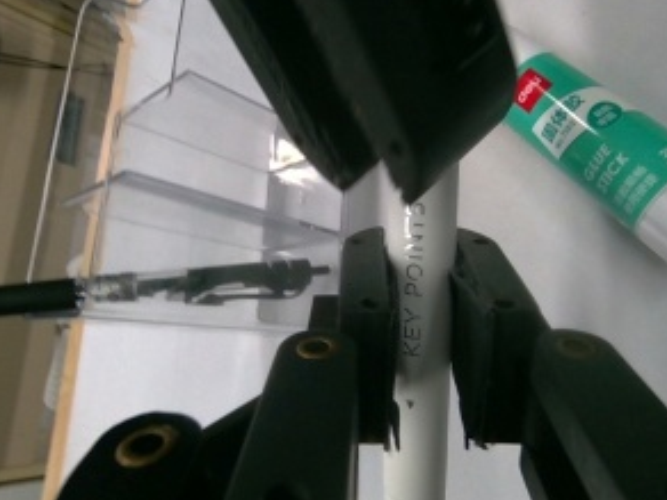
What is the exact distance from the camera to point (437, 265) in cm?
8.3

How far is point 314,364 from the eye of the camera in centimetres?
6.6

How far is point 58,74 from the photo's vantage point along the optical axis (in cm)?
151.1

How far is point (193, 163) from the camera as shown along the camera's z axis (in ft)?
0.55

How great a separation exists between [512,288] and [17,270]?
1.52 meters

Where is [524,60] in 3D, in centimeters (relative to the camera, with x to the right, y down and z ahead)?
(5.7, -5.6, 14.3)

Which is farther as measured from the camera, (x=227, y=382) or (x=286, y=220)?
(x=227, y=382)

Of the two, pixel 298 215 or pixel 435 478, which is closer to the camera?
pixel 435 478

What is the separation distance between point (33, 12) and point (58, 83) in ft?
0.67

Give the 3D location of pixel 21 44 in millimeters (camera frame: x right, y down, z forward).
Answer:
(-887, -587, 1451)

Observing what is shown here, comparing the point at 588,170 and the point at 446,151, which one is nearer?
the point at 446,151

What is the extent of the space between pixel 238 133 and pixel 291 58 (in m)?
0.11

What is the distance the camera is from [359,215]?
8.43 inches

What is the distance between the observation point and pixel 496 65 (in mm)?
67

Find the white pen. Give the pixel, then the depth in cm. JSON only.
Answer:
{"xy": [423, 311], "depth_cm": 8.4}

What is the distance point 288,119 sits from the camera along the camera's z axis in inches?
3.39

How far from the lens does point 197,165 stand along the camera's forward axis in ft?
0.55
